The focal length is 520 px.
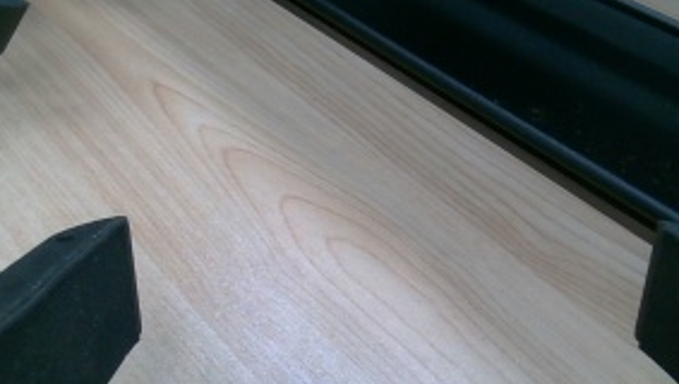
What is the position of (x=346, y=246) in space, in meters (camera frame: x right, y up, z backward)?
(0.003, -0.022, -0.209)

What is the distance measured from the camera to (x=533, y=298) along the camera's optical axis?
203 mm

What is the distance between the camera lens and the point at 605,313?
0.664ft

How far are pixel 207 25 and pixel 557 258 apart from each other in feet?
0.741

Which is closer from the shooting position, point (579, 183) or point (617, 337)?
point (617, 337)

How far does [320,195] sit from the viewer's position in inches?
8.85

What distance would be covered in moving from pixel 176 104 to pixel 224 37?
6.4 cm

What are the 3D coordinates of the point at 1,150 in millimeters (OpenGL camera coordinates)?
(-143, 18, -220)

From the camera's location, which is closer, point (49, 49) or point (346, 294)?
point (346, 294)

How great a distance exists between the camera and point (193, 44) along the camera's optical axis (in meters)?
0.288

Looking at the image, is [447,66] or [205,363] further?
[447,66]

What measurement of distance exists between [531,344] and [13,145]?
0.225 m

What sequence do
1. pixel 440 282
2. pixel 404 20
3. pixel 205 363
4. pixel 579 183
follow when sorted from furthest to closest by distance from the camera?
1. pixel 404 20
2. pixel 579 183
3. pixel 440 282
4. pixel 205 363

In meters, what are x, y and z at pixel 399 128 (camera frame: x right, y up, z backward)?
(0.030, 0.032, -0.260)

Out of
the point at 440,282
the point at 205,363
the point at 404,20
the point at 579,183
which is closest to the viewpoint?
the point at 205,363

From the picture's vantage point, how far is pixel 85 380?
0.077m

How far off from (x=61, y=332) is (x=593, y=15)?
38.4 centimetres

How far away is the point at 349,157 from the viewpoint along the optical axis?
0.242 metres

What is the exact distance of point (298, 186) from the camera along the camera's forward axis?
0.746 feet

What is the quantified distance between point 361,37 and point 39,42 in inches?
6.76

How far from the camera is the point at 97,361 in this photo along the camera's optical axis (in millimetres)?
81

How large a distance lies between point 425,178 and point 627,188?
8.9cm

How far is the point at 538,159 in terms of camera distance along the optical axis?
0.831ft
